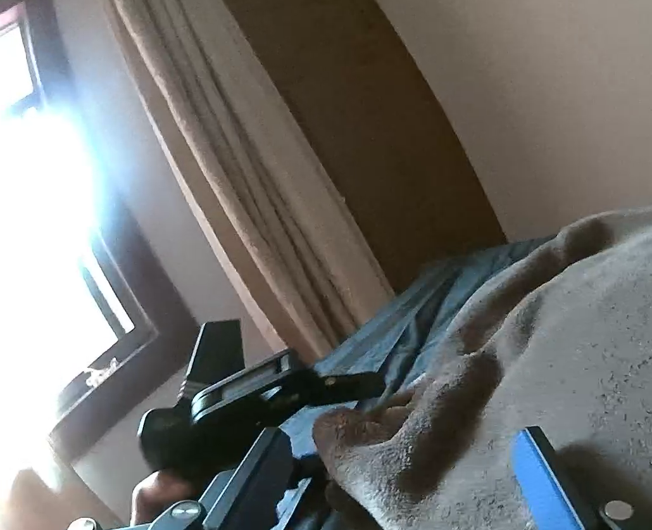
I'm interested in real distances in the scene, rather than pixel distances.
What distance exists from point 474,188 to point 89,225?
160.7 centimetres

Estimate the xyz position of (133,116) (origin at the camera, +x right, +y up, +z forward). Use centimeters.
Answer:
(-68.4, 52.9, 118.9)

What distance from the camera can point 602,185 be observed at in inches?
48.27

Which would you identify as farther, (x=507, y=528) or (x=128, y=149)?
(x=128, y=149)

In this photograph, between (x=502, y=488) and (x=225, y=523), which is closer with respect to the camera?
(x=225, y=523)

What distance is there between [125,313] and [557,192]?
1721mm

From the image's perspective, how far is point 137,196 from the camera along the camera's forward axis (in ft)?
4.139

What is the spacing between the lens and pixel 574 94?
1144mm

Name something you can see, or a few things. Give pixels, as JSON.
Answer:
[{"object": "fleece", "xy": [618, 364]}]

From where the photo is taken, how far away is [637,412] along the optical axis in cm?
8.1

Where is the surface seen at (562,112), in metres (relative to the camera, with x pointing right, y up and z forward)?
(0.851, 0.623, 1.221)

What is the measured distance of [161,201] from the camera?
1.248m

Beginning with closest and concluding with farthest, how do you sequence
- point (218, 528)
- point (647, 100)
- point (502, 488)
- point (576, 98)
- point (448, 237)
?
1. point (218, 528)
2. point (502, 488)
3. point (647, 100)
4. point (576, 98)
5. point (448, 237)

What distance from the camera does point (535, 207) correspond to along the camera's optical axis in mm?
1548

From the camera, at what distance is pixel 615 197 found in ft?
3.927

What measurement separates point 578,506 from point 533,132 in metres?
1.638

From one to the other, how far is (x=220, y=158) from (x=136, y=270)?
0.585 m

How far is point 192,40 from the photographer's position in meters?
0.935
